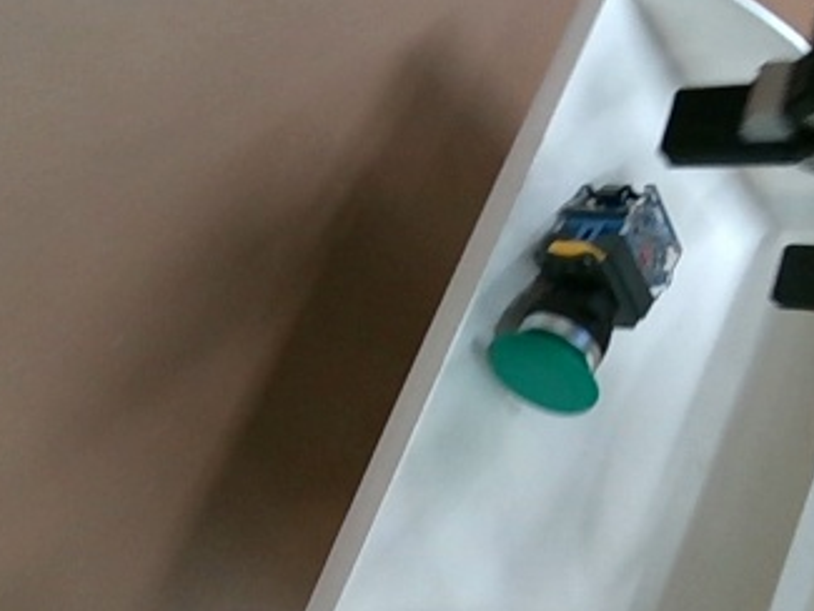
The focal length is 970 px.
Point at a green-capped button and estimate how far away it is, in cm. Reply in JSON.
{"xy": [537, 366], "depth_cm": 31.3}
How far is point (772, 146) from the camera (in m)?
0.268
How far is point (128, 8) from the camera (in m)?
0.294
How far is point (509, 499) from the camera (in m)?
0.340
